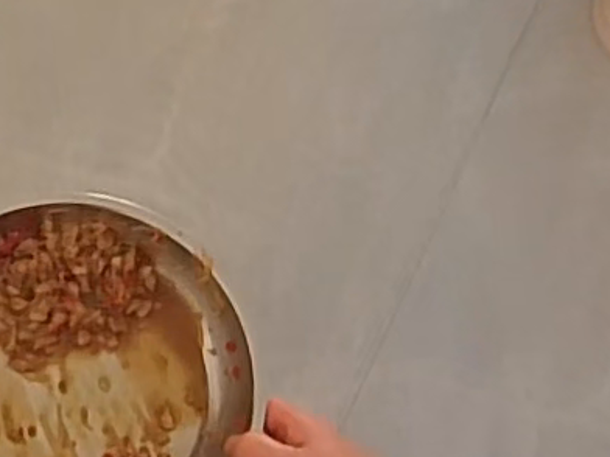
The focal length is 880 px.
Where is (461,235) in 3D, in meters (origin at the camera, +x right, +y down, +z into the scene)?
(0.234, 0.010, 1.403)

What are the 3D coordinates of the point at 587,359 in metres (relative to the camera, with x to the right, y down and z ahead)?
(0.426, 0.202, 1.432)

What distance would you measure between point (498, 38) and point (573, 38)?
112 mm

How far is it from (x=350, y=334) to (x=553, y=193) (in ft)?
1.28

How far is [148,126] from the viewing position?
1325 mm

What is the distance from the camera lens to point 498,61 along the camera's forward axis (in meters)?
1.44

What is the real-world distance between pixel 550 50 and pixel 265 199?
0.50 m

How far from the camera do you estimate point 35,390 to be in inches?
20.54

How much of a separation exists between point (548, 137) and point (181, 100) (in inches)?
22.65

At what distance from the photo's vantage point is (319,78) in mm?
1395

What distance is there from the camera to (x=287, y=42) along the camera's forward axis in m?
1.38

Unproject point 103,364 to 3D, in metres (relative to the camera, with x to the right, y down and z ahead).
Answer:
(-0.127, 0.086, 0.543)

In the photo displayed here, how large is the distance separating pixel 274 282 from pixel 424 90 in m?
0.39

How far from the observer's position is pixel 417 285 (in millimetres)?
1376

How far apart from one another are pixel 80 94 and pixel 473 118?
616 mm

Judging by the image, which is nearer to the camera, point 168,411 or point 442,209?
point 168,411

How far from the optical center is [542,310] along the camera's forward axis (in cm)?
141.6

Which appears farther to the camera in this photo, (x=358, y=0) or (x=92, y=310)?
(x=358, y=0)

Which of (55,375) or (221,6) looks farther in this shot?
(221,6)

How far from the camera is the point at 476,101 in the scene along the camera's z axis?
1.44m

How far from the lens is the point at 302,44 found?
4.561 ft
